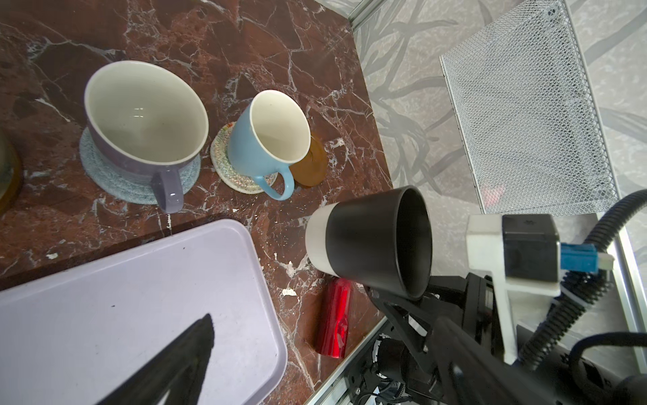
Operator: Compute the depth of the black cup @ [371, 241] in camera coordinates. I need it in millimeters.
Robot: ~175 mm.
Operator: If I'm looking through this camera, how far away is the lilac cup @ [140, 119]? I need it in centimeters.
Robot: ~26.2 cm.
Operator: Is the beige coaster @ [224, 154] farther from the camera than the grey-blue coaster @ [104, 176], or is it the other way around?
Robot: The beige coaster.
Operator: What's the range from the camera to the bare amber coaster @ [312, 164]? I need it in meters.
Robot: ~0.431 m.
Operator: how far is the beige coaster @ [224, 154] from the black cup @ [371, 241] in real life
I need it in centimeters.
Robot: ~24.7 cm.
